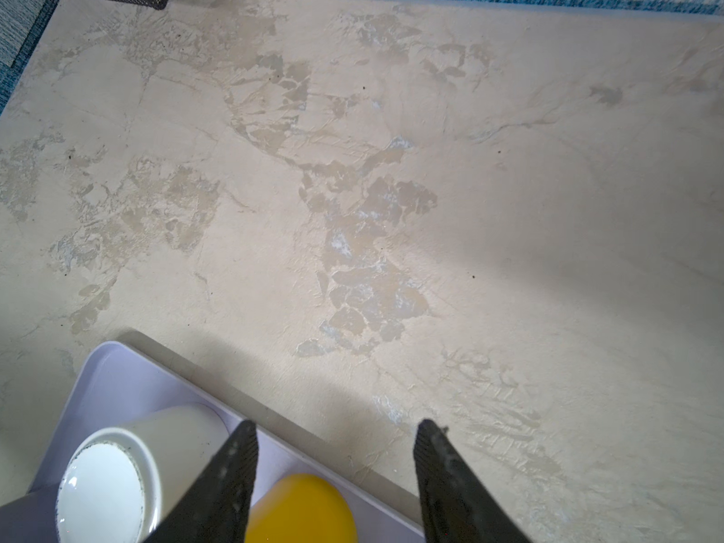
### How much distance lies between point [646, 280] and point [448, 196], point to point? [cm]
14.4 centimeters

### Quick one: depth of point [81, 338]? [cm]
30.3 centimeters

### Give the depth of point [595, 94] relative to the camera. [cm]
25.9 centimeters

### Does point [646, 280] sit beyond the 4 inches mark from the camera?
yes

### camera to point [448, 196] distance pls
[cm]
26.3 centimeters

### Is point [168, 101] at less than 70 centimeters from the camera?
yes

